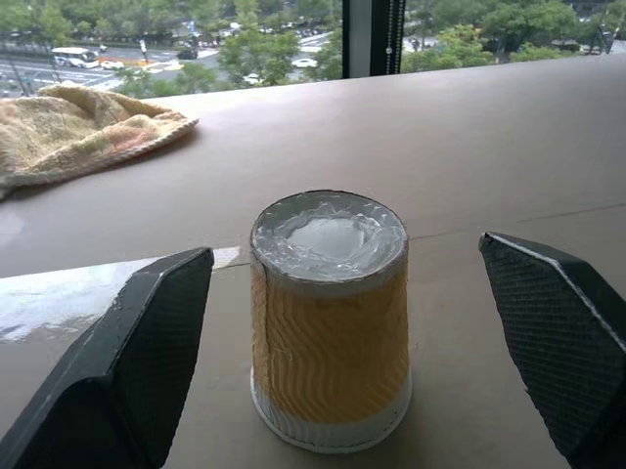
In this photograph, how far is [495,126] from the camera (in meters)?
0.394

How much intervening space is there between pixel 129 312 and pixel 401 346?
90 mm

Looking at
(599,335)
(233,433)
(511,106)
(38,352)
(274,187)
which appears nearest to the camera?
(599,335)

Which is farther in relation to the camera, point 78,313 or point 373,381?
point 78,313

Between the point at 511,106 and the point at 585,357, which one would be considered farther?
the point at 511,106

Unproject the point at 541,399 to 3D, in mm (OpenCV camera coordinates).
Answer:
(45, 32, 76)

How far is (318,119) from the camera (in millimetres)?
436

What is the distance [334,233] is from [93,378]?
7.2 centimetres

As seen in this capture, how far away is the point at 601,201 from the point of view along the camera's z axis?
268 mm

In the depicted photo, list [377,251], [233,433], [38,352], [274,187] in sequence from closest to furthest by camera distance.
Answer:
[377,251], [233,433], [38,352], [274,187]

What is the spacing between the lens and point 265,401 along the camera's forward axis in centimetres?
14.3

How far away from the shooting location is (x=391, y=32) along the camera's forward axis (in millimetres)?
747

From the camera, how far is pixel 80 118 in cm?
42.7

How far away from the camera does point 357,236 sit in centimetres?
11.0

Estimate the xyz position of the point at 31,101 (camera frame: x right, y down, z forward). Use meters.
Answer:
(-0.299, -0.142, 0.407)

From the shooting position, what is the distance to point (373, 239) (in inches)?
4.29

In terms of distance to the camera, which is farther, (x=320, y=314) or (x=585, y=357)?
(x=320, y=314)

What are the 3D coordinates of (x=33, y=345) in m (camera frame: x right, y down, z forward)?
(-0.132, 0.052, 0.181)

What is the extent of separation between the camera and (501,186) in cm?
29.2

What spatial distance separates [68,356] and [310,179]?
0.265m

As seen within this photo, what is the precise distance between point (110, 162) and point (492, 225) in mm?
327

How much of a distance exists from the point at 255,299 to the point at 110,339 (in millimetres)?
66

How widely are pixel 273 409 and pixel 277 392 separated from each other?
0.034 feet
